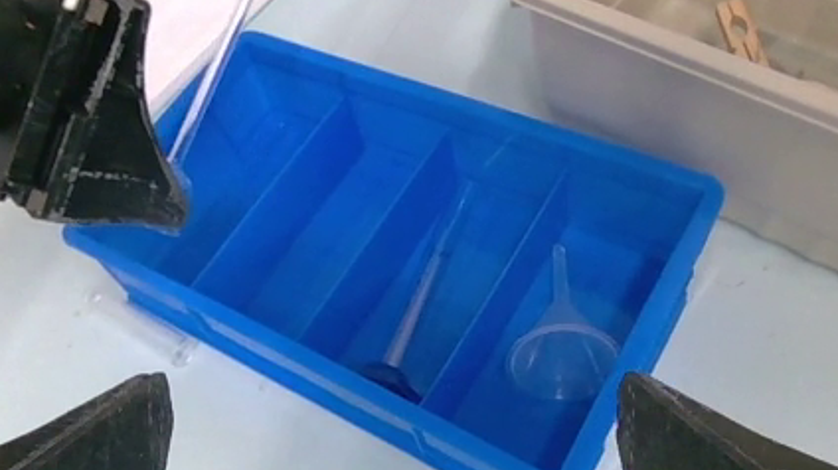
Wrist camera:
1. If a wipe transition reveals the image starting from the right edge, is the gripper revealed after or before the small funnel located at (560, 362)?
after
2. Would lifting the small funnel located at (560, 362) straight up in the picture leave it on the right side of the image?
yes
